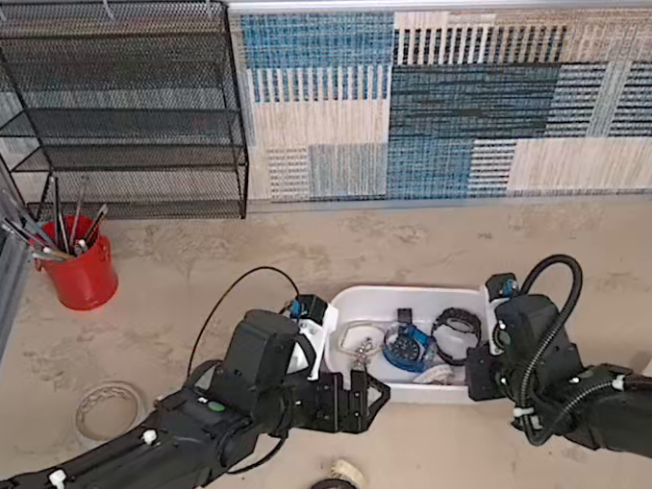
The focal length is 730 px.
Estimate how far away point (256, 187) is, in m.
1.236
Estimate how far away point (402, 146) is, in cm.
119.1
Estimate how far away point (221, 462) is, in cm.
65.0
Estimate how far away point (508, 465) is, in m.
0.938
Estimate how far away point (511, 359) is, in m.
0.776
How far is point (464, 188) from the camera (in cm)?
125.9
